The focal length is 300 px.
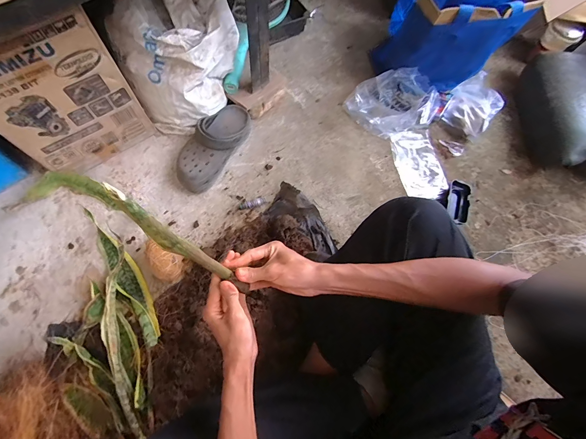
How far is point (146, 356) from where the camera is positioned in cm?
56.9

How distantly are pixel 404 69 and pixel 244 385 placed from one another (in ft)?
2.609

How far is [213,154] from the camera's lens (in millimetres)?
675

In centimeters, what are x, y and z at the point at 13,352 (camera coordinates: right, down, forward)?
(-53.2, 25.4, 56.8)

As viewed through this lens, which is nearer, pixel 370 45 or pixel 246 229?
pixel 246 229

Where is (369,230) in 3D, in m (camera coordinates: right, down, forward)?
(0.127, 0.018, 0.498)

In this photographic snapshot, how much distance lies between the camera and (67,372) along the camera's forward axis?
553 millimetres

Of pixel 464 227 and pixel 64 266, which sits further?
pixel 464 227

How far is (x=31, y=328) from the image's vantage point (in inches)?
23.14

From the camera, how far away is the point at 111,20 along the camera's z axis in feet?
1.968

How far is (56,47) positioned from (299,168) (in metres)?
0.502

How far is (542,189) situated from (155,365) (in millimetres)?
983

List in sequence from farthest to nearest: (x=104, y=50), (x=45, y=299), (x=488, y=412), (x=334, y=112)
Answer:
1. (x=334, y=112)
2. (x=45, y=299)
3. (x=104, y=50)
4. (x=488, y=412)

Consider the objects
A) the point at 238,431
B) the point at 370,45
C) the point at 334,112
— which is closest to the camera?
the point at 238,431

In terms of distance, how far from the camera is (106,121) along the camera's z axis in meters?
0.629

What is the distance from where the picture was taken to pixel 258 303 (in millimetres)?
585

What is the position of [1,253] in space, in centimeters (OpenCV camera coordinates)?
(-62.3, 7.2, 63.6)

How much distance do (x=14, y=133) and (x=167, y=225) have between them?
308 mm

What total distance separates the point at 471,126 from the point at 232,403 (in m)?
0.823

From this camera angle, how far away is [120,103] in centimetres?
61.5

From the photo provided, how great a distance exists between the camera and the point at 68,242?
64.5cm

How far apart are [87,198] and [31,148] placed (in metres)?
0.139

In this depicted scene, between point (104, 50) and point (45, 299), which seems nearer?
point (104, 50)
